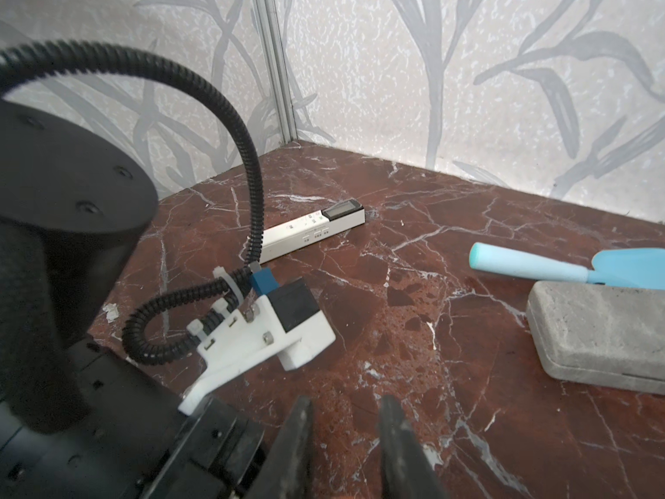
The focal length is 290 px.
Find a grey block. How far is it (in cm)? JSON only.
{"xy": [661, 342], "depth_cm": 19.6}
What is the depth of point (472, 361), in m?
0.235
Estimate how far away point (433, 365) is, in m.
0.237
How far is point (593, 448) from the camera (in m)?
0.184
